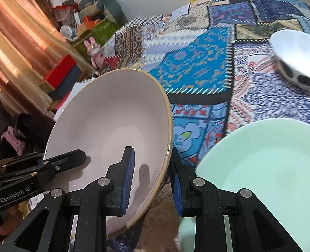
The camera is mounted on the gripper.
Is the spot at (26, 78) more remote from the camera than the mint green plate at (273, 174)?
Yes.
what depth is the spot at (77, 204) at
Approx. 6.4 cm.
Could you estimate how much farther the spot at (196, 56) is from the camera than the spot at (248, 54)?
Approx. 8.3 cm.
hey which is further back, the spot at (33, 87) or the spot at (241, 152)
The spot at (33, 87).
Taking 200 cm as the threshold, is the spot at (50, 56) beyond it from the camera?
No.
